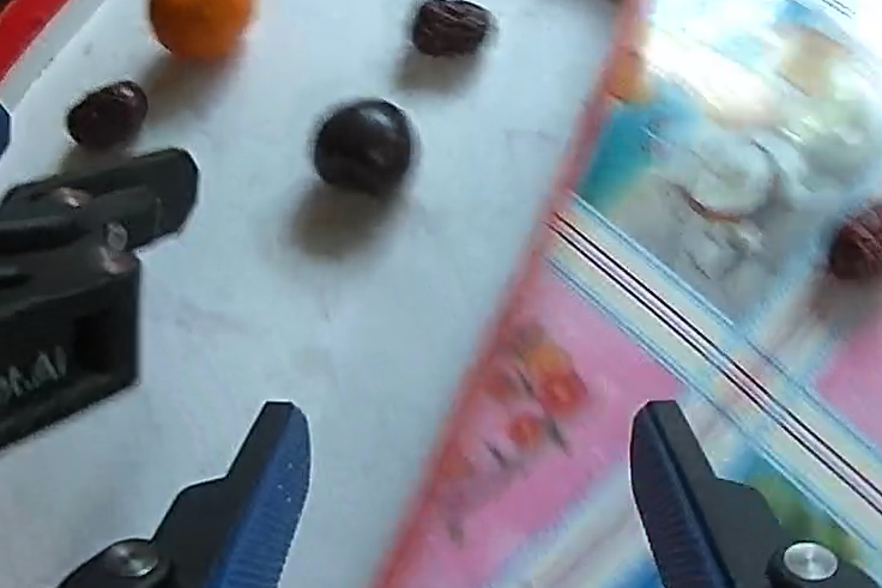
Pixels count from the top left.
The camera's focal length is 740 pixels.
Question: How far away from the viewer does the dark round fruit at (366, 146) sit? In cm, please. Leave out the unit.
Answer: 19.1

